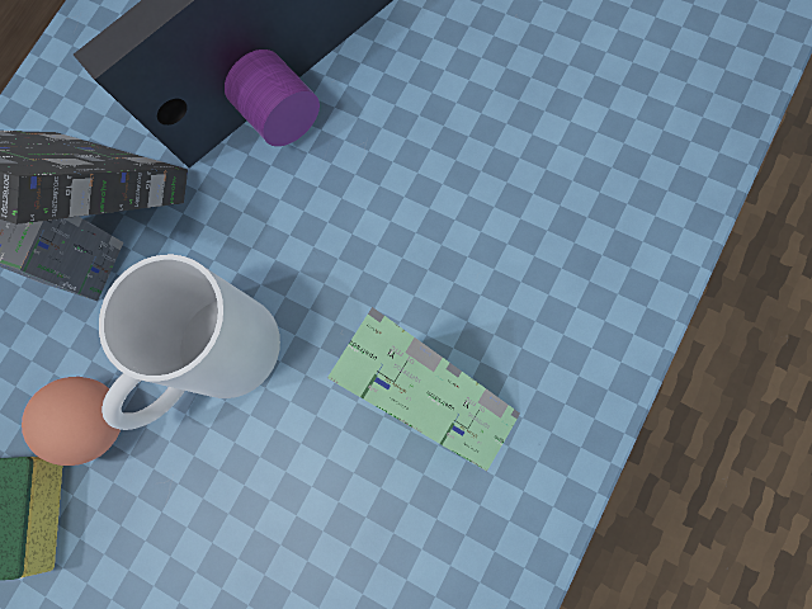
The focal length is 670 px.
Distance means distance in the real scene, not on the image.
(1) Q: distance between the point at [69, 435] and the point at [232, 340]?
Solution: 12.3 cm
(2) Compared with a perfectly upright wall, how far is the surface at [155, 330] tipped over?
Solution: 0°
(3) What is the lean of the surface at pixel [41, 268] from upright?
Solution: 0°
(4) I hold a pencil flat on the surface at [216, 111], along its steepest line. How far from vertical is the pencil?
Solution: 0°
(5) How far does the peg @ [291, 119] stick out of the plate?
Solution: 4.5 cm
